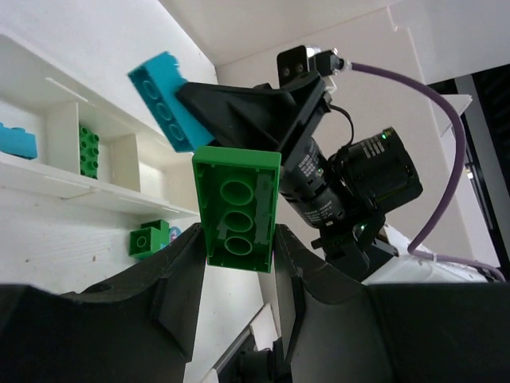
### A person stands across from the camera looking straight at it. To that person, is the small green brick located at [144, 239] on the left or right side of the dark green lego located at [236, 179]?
right

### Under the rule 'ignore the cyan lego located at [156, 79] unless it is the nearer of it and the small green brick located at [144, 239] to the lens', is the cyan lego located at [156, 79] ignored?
no

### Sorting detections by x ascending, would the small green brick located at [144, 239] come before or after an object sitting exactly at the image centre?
before

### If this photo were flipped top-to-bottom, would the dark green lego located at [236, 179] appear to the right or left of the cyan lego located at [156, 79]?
right

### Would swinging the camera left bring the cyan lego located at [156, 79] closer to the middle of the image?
yes

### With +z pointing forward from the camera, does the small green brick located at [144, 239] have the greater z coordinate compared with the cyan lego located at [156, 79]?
yes

